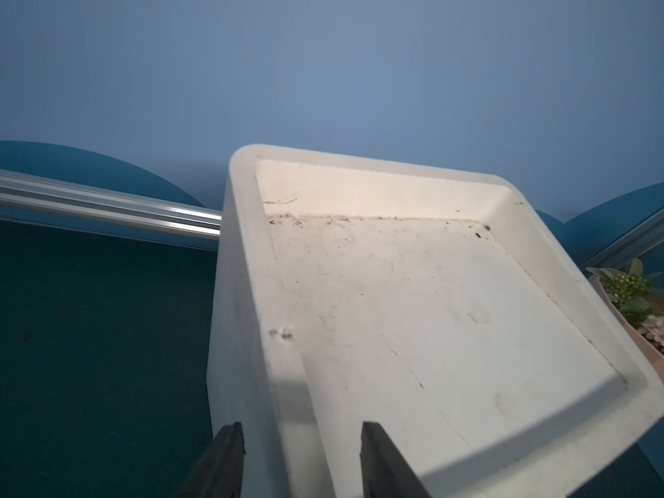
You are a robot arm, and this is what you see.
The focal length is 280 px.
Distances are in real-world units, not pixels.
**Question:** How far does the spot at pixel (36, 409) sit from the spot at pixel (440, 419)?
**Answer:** Estimated: 0.368 m.

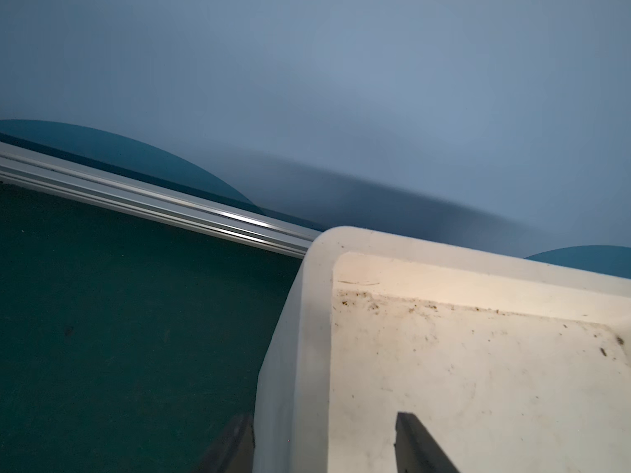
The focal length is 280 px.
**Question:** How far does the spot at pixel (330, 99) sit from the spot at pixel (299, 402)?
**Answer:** Estimated: 0.247 m.

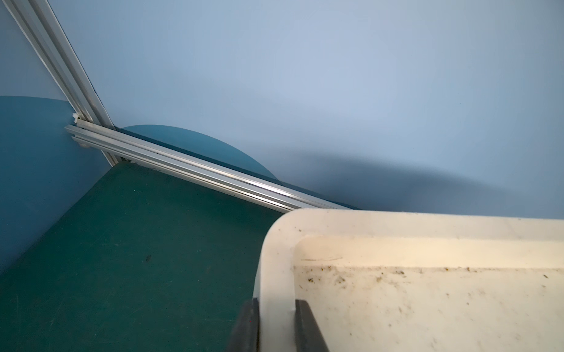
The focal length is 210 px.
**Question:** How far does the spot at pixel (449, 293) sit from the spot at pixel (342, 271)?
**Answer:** Estimated: 0.070 m.

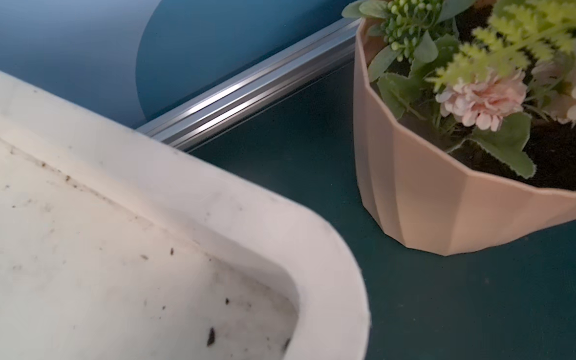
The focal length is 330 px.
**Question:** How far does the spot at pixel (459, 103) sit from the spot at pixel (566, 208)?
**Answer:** Estimated: 0.081 m.

